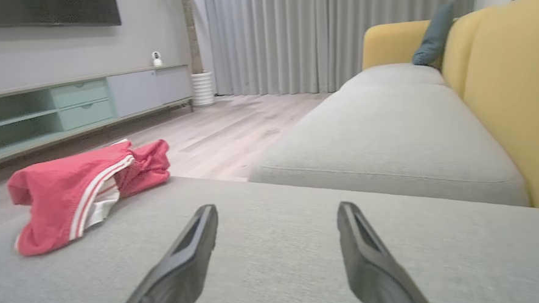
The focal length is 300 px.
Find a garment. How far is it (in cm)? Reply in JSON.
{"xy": [71, 187], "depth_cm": 39.6}
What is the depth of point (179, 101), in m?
3.088
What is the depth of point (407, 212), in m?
0.362
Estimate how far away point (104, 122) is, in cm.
232.1
